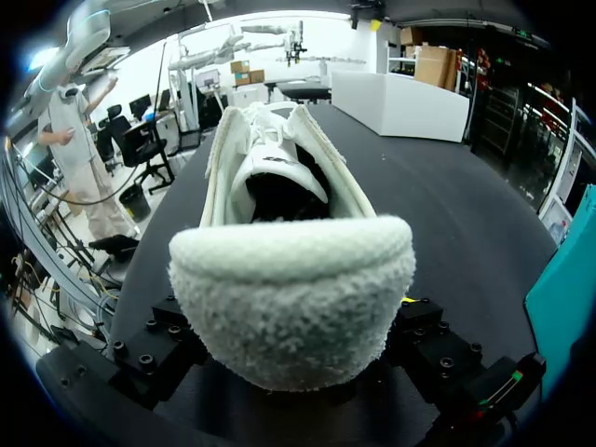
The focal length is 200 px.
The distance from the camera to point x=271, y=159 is 11.2 cm.
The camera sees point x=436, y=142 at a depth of 38.2 cm.
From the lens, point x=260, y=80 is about 313.7 cm away.
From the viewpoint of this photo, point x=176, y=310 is 6.3 cm away.
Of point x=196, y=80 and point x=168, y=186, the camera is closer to point x=168, y=186.
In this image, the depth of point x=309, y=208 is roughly 12.4 cm.
